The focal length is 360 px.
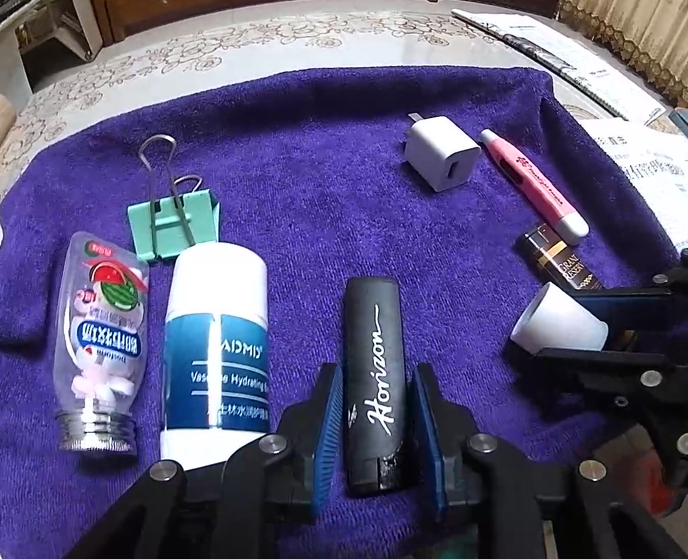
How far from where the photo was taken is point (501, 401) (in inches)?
4.92

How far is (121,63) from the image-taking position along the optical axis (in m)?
0.28

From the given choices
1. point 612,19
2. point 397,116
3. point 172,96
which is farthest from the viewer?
point 612,19

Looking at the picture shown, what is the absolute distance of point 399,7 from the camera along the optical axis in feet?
4.77

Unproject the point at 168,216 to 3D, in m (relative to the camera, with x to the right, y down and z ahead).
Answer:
(-0.077, -0.027, 0.144)

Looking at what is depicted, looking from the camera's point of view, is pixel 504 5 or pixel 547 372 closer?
pixel 547 372

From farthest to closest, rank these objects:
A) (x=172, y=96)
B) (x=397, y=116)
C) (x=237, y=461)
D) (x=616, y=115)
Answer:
(x=616, y=115) > (x=172, y=96) > (x=397, y=116) > (x=237, y=461)

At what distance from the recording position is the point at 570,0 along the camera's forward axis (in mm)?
1608

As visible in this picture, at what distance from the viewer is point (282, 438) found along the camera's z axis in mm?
79

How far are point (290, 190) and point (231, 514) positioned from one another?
147mm

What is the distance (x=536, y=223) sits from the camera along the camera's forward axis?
0.17 meters

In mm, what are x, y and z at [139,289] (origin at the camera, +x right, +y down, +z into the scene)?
(-82, 4, 129)

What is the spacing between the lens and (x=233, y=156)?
18.5 centimetres

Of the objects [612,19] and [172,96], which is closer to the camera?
[172,96]

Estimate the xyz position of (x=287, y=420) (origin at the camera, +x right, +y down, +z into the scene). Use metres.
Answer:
(-0.015, 0.037, 0.090)

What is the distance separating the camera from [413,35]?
0.30m

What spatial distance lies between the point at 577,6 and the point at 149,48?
278.5cm

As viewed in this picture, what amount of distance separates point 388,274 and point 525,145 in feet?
0.46

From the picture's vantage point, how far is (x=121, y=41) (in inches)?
50.31

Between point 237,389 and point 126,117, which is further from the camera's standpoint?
point 126,117

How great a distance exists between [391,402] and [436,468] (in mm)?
42

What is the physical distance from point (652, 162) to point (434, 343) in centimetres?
27.7

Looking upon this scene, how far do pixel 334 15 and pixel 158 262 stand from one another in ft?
1.12
